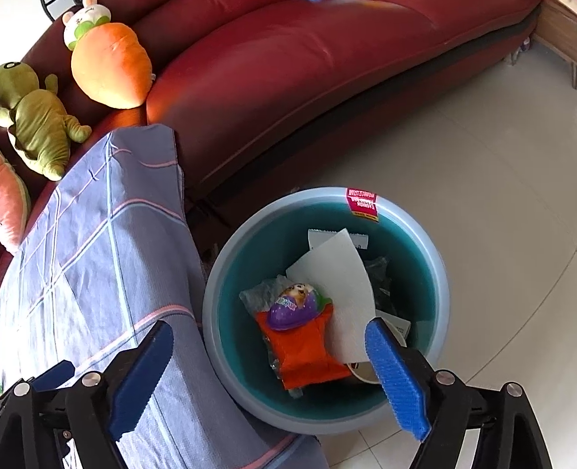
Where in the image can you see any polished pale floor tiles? (495,164)
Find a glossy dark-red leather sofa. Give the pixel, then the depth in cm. (318,53), 44.0 cm
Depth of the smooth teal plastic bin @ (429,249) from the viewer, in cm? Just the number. 21.4
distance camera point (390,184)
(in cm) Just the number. 72.8
